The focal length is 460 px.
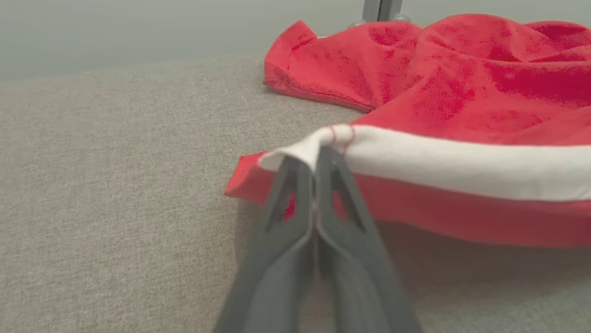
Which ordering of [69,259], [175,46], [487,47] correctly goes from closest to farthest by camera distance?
[69,259], [487,47], [175,46]

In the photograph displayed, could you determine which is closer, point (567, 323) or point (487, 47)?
point (567, 323)

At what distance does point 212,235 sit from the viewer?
0.221 meters

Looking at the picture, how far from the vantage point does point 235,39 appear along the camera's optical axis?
0.650 meters

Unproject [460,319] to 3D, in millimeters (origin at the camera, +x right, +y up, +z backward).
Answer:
(69, -63, -191)

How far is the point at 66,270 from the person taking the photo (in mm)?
208

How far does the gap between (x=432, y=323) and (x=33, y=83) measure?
0.312m

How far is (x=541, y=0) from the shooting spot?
0.764 m

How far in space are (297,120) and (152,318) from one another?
146 mm

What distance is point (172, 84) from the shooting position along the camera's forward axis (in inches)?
13.13

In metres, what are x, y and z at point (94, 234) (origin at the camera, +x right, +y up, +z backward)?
(-0.093, -0.031, -0.222)

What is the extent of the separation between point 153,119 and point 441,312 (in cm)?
20.2

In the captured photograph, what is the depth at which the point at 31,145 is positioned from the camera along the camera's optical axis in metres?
0.274

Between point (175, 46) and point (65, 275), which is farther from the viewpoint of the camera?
point (175, 46)

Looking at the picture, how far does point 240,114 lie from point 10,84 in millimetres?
177

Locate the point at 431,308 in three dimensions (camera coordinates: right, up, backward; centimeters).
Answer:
(5.7, -6.0, -19.5)

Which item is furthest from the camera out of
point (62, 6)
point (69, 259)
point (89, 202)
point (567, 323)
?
point (62, 6)

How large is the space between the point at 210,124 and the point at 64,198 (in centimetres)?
9.1

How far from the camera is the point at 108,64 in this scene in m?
0.616

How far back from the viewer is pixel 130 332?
187mm

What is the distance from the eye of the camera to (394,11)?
0.710 m

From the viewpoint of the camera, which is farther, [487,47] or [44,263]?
[487,47]

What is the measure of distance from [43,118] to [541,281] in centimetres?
29.8
